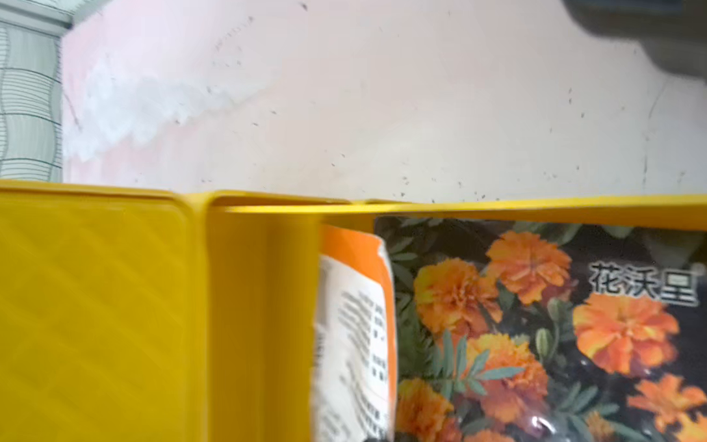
[INFO] the spot at pixel x=552, y=247 camera range: 0.14 m
[INFO] depth of the spot at pixel x=170, y=23: 0.44 m
[INFO] the marigold-photo seed bag near x=577, y=356 / the spot at pixel x=170, y=23 distance: 0.46 m
[INFO] estimated depth of the spot at pixel x=197, y=51: 0.41 m
